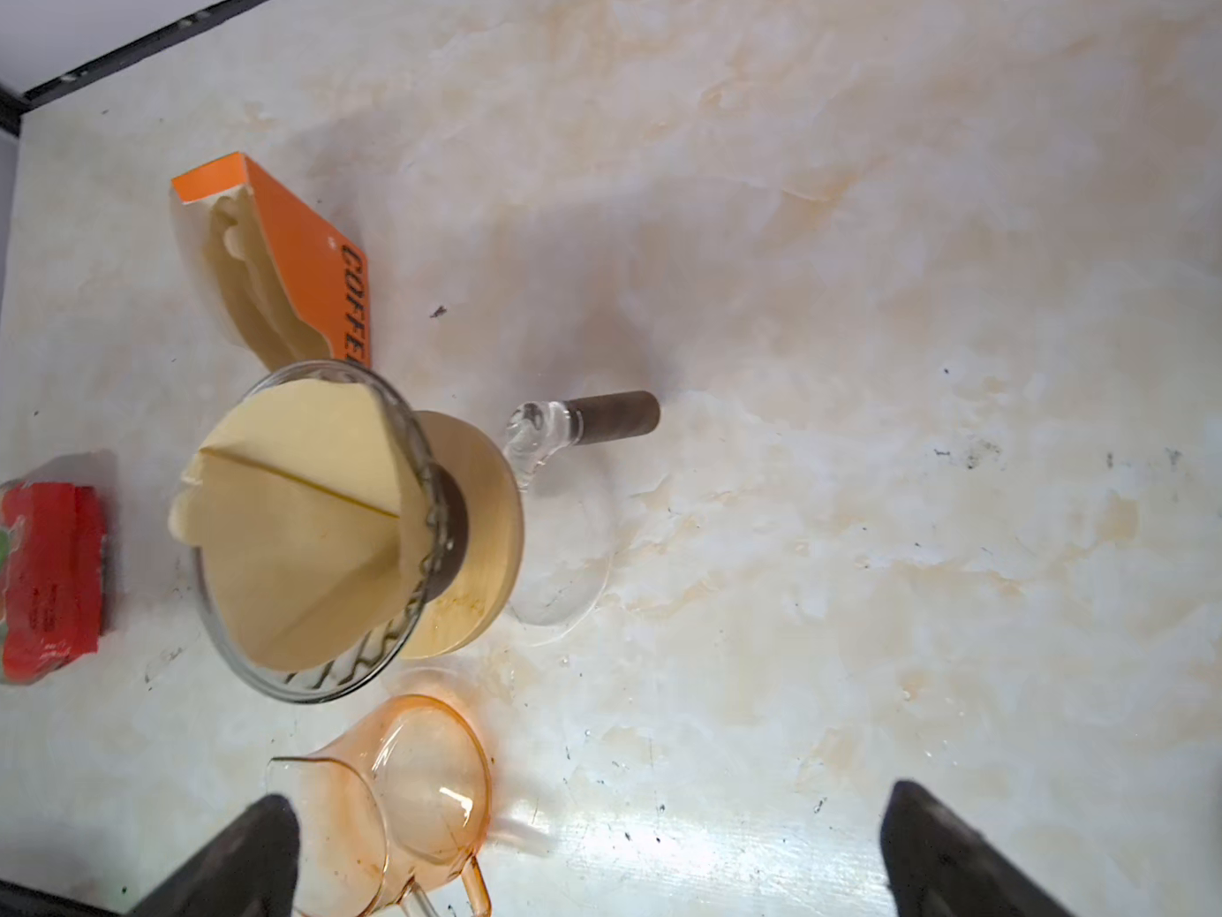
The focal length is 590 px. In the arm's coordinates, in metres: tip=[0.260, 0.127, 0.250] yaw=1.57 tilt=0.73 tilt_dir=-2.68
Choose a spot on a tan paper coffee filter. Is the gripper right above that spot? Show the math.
Tan paper coffee filter: at (303, 509)
Where the gripper would land: (752, 658)
Offset right in the picture ≈ -0.150 m
Offset up in the picture ≈ 0.064 m
Picture right, in the arm's axes = (cos(yaw), sin(yaw)) = (cos(1.57), sin(1.57)) = (0.001, 1.000)
Picture up, in the arm's axes = (-sin(yaw), cos(yaw)) = (-1.000, 0.001)
Move = offset right × picture right + offset up × picture up = -0.150 × (0.001, 1.000) + 0.064 × (-1.000, 0.001) = (-0.064, -0.150) m
New position = tip + move = (0.260, 0.127) + (-0.064, -0.150) = (0.196, -0.023) m
Length of the move = √((-0.064)² + (-0.150)²) = 0.163 m
Lined up (within 0.02 m)? 0.163 ≥ 0.02, so no
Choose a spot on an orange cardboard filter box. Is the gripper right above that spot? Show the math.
Orange cardboard filter box: at (279, 273)
Where the gripper would land: (752, 658)
Offset right in the picture ≈ -0.245 m
Offset up in the picture ≈ 0.205 m
Picture right, in the arm's axes = (cos(yaw), sin(yaw)) = (cos(1.57), sin(1.57)) = (0.001, 1.000)
Picture up, in the arm's axes = (-sin(yaw), cos(yaw)) = (-1.000, 0.001)
Move = offset right × picture right + offset up × picture up = -0.245 × (0.001, 1.000) + 0.205 × (-1.000, 0.001) = (-0.205, -0.245) m
New position = tip + move = (0.260, 0.127) + (-0.205, -0.245) = (0.055, -0.118) m
Length of the move = √((-0.205)² + (-0.245)²) = 0.319 m
Lined up (within 0.02 m)? 0.319 ≥ 0.02, so no
